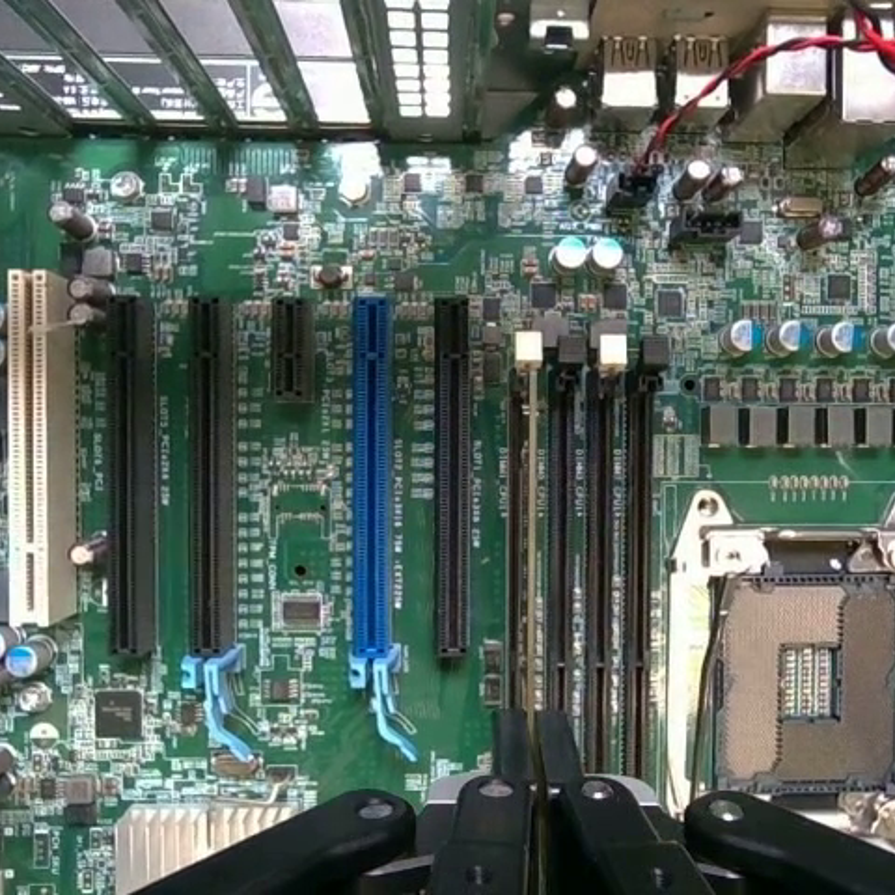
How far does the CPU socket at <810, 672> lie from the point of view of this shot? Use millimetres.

around 196 mm

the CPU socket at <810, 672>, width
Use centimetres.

around 4.9 cm

